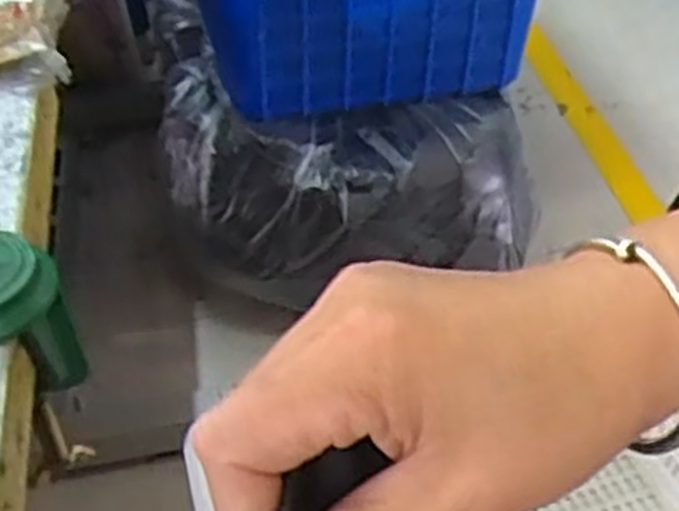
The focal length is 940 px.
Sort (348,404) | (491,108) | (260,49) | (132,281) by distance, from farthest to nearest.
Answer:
(132,281) → (491,108) → (260,49) → (348,404)

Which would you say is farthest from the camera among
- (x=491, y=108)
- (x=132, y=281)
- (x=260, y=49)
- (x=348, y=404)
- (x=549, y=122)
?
(x=549, y=122)

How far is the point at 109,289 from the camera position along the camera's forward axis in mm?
1480

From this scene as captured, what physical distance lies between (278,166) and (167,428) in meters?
0.366

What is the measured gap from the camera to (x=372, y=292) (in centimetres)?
23.9

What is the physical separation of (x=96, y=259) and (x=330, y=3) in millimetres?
646

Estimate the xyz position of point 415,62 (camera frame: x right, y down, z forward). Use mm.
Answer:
(100, -255, 1242)

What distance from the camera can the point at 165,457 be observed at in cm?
122.3

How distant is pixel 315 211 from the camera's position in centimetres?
121.7

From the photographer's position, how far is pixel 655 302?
0.246 meters

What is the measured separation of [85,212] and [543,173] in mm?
795

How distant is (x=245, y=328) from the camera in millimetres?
1429

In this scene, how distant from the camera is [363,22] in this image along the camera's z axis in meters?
1.185

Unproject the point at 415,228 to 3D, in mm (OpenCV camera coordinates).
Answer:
(99, -36, 1240)

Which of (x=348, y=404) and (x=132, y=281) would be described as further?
(x=132, y=281)

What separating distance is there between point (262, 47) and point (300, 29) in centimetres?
5.4

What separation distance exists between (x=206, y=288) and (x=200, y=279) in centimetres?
1.7

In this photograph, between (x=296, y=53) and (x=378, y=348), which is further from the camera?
(x=296, y=53)

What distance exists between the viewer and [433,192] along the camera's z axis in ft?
4.014

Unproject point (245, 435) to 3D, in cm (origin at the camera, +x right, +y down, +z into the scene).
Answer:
(-2.3, 4.4, 22.7)

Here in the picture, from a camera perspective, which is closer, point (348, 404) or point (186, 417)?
point (348, 404)

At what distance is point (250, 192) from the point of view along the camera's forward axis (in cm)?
120.5

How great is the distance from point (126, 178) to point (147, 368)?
0.507 meters
